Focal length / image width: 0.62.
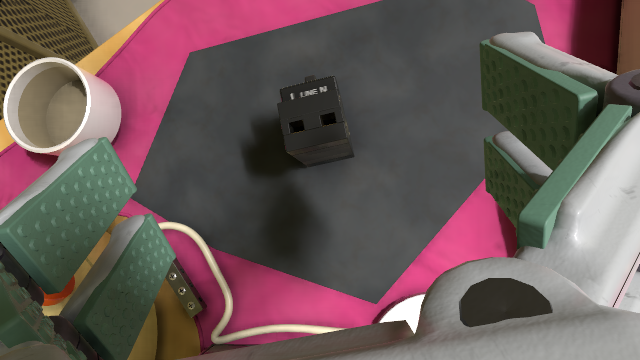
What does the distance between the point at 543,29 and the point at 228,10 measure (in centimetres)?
22.2

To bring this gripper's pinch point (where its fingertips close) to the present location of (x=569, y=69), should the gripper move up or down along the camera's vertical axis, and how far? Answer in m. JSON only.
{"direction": "up", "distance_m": 0.017}

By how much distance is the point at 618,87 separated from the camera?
6.8 centimetres

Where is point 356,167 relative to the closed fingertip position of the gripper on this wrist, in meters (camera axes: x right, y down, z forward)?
(0.030, -0.003, 0.144)

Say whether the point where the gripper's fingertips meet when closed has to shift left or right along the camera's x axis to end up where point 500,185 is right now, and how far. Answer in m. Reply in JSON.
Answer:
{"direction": "right", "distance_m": 0.058}

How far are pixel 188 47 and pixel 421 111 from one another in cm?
17.9

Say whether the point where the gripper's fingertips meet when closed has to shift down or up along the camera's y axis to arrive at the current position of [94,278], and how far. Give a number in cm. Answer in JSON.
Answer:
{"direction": "down", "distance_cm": 3.3}

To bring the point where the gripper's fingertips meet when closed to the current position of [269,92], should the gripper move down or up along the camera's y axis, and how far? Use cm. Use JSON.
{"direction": "up", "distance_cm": 5.8}

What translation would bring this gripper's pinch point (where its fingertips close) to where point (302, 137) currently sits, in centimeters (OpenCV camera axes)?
(-0.4, -1.7, 7.9)

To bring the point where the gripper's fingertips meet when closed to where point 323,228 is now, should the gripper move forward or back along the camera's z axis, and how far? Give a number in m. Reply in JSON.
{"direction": "forward", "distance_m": 0.144}

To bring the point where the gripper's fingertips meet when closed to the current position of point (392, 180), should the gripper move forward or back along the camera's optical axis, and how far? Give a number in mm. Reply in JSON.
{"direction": "forward", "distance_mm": 140}

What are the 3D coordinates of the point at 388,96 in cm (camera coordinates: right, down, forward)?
(4.7, -5.7, 27.4)

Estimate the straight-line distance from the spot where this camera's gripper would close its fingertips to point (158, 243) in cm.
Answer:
5.8

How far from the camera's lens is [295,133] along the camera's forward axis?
0.209m

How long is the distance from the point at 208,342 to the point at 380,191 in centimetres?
16.0

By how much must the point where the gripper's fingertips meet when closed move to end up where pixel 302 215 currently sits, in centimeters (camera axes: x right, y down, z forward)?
(-0.7, 3.0, 14.7)

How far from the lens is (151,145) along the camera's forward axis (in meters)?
0.295

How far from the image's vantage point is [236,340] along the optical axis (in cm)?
27.7

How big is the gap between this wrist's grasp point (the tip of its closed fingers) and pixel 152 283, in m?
0.063

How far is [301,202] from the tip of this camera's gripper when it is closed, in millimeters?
149
